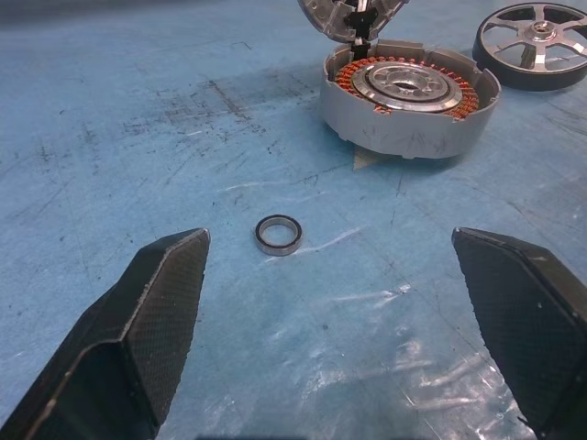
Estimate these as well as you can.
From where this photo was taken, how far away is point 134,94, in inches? About 9.3 in.
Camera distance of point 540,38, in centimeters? 26.3 cm or so.
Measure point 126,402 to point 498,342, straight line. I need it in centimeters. My estimate is 7.9 cm.
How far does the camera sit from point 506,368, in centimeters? It's about 7.9 cm away.
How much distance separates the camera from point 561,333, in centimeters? Roughly 6.2 cm from the viewpoint.
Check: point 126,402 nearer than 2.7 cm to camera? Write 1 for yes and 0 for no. 0
